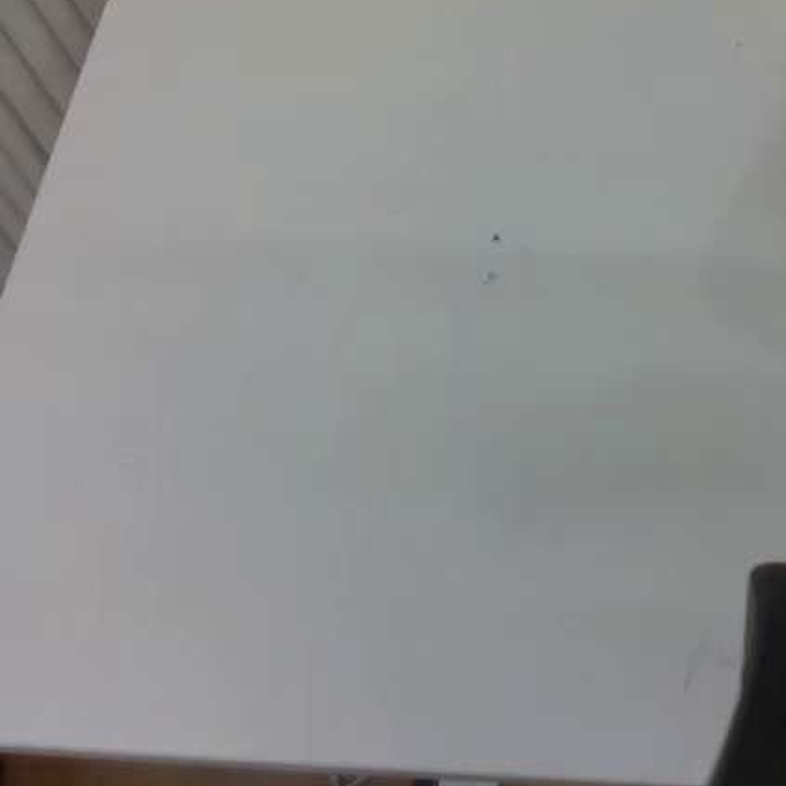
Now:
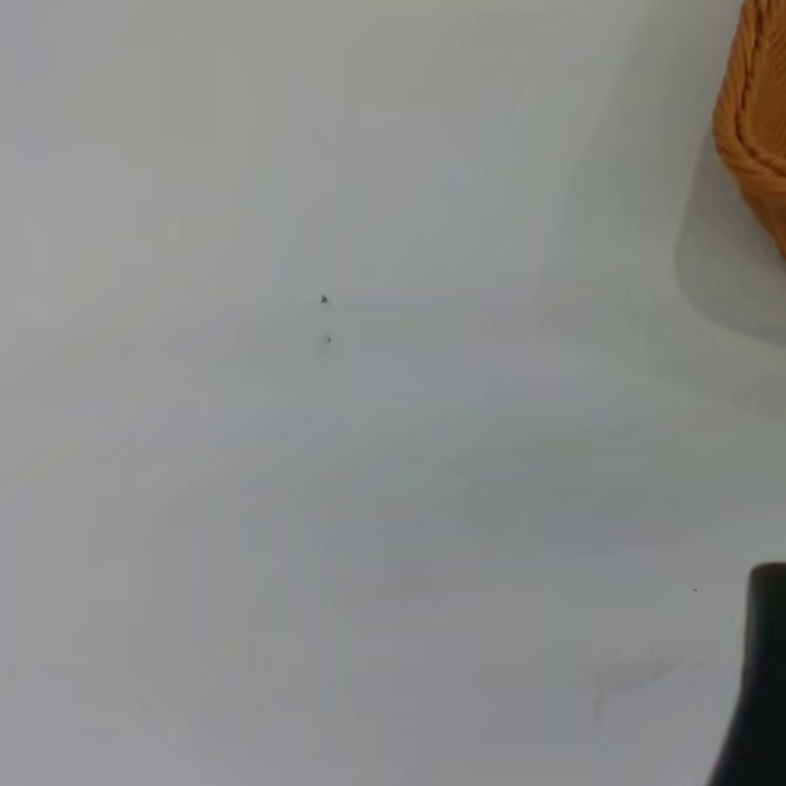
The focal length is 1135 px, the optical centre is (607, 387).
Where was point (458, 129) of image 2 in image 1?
[651, 97]
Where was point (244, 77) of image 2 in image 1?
[458, 15]
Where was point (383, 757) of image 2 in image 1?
[476, 681]
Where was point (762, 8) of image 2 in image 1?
out of view
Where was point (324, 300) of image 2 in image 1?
[495, 238]
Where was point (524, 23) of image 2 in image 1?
[736, 4]
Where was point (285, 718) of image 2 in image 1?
[391, 624]
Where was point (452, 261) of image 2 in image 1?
[623, 223]
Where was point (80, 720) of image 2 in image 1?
[206, 587]
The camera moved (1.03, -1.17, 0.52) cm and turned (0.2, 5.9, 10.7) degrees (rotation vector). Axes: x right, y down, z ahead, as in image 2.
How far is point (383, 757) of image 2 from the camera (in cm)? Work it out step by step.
In image 1: (476, 681)
Lens distortion: small
Corrected for the turn = (476, 681) rotated by (-0.2, -5.9, -10.7) degrees = (415, 720)
Parallax in y = 720 - 757 = -37 px
Pixels from centre = 720 - 387 = 333 px
Depth = (focal length * move down - pixels from centre * move ahead) / parallax = (1135 * (-1.17) - 333 * 0.52) / (-37) = (-1327.95 - 173.16) / (-37) = -1501.11 / (-37) = 40.6 cm
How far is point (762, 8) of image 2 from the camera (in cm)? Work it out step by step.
In image 1: out of view, so can't triangulate
Estimated depth ~ 45.7 cm
